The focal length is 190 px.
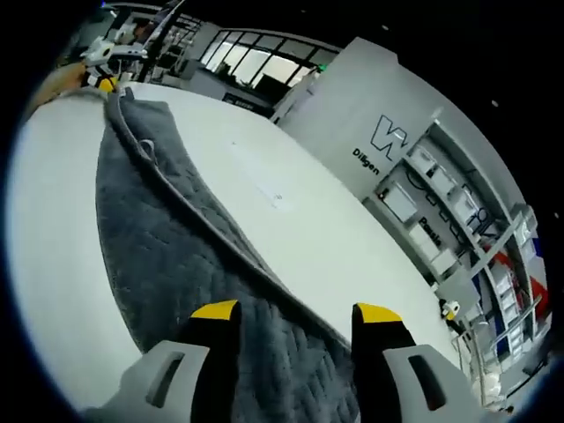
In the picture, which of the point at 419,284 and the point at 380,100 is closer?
the point at 419,284

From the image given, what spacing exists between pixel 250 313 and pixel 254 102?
8.708 ft

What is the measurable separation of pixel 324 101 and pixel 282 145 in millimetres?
2167

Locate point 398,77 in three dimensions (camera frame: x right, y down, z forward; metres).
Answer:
(1.502, -2.016, 1.744)

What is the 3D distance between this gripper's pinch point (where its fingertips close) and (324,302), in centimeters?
12.9

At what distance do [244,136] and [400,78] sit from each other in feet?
8.854

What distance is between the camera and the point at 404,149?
2.011 metres

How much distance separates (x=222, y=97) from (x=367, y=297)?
239.9 centimetres

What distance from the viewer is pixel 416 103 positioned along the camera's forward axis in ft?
5.774

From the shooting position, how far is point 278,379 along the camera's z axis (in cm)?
11.5

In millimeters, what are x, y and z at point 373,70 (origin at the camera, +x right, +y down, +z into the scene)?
(1156, -2145, 1856)

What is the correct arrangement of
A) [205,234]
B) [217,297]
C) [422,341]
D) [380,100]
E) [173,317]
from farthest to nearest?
1. [380,100]
2. [422,341]
3. [205,234]
4. [217,297]
5. [173,317]

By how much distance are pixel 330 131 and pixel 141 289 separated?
107.86 inches

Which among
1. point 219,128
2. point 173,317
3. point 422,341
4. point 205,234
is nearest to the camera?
point 173,317

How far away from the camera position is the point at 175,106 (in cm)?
39.8

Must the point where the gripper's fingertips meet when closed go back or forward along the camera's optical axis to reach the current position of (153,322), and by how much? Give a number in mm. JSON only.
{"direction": "back", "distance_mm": 35}

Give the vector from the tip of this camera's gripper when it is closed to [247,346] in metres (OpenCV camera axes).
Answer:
(-0.050, 0.051, 0.000)

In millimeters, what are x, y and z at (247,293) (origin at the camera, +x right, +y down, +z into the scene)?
(-43, 69, 162)

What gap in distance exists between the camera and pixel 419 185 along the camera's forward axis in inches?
78.28

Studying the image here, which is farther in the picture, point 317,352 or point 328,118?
point 328,118

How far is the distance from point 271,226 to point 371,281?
0.248m

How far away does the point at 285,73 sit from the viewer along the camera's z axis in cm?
311.0

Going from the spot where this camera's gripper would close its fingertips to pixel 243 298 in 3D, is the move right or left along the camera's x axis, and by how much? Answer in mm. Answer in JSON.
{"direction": "left", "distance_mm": 57}

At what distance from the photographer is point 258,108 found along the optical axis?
228.7cm

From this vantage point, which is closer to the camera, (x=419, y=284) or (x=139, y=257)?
(x=139, y=257)

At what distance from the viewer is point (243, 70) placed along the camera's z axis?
356.9 centimetres

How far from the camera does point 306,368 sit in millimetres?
133
